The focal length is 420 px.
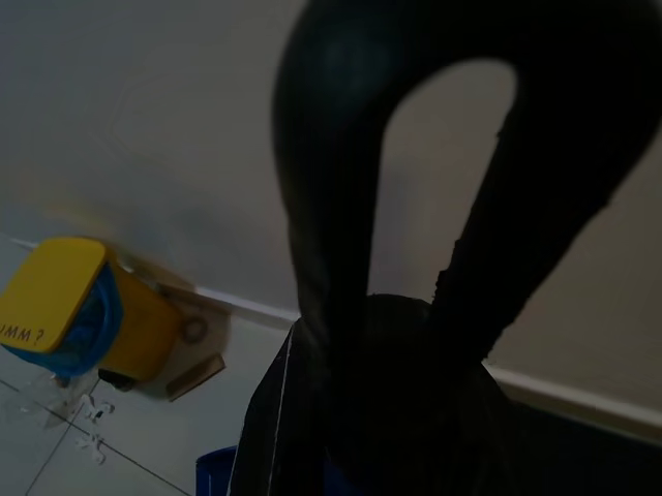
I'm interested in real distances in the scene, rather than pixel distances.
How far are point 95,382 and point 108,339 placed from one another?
10.95 inches

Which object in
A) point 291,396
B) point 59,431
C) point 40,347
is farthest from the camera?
point 59,431

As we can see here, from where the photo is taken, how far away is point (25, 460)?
91.6 centimetres

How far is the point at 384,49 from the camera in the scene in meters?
0.078

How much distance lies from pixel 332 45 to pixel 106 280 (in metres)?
0.803

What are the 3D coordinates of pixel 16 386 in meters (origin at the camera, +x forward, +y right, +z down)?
(1.039, -0.782, 0.361)

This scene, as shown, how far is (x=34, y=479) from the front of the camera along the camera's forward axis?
88.2 cm

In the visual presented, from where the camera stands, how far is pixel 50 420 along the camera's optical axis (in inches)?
37.42

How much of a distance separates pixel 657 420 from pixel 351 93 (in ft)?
2.005

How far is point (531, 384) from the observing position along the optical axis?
567 millimetres

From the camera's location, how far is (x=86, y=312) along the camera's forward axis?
742 millimetres

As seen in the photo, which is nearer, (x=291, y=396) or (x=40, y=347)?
(x=291, y=396)

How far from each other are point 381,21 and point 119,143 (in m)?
0.424

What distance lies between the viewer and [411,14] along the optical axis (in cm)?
9.9

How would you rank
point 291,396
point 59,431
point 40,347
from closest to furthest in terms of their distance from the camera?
point 291,396
point 40,347
point 59,431

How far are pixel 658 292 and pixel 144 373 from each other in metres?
0.906

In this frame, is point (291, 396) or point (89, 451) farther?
point (89, 451)

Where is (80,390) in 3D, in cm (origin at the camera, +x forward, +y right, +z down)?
(96.8, -58.1, 34.5)

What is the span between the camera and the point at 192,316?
97.0cm

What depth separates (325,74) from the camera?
0.092 m

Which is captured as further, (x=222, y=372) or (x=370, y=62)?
(x=222, y=372)

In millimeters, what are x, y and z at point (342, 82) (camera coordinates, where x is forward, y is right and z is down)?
(86, 3, -33)

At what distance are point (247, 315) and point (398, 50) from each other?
2.763 feet
